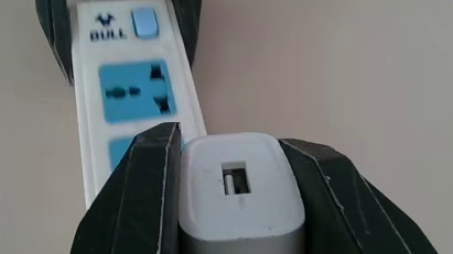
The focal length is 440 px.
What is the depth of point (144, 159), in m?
0.079
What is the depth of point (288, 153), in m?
0.089
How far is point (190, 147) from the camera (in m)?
0.092
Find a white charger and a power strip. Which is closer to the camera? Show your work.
White charger: at (240, 203), depth ≈ 7.7 cm
Power strip: at (132, 79), depth ≈ 21.3 cm
Comparison: 7.7 < 21.3
Closer: white charger
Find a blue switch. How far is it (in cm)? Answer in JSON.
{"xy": [144, 21], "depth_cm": 23.3}
